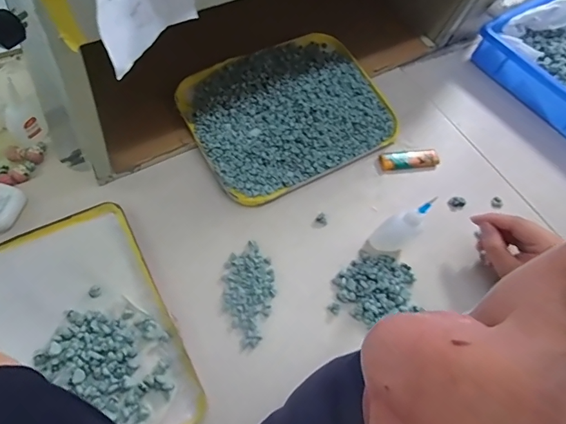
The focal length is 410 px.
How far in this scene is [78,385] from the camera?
0.375m

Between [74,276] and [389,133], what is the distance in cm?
44.7

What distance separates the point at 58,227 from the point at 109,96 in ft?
0.553

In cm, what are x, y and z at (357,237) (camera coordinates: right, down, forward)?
(8.6, 2.8, 52.3)

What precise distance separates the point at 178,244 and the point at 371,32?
0.491 meters

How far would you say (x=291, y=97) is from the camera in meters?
0.552

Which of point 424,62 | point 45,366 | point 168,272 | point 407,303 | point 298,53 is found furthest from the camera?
point 424,62

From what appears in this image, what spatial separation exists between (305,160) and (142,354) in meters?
0.298

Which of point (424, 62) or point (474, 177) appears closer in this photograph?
point (474, 177)

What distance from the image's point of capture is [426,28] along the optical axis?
68.6 centimetres

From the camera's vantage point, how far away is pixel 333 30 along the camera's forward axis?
26.92 inches

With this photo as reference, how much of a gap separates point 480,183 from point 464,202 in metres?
0.048

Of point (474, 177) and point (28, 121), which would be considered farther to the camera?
point (474, 177)

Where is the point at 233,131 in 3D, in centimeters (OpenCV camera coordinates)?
(-6.7, -10.7, 53.0)

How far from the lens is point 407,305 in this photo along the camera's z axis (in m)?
0.488

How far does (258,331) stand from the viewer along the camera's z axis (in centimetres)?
44.2

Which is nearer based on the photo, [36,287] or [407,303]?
[36,287]

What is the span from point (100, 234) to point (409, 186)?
39.9 cm

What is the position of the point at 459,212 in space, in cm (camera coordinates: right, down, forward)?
(22.1, -0.2, 57.3)

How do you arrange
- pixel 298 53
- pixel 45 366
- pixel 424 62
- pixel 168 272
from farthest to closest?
pixel 424 62 > pixel 298 53 > pixel 168 272 > pixel 45 366

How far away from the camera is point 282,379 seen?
1.410 feet

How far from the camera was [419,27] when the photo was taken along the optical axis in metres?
0.687

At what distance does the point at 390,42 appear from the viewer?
0.707 m
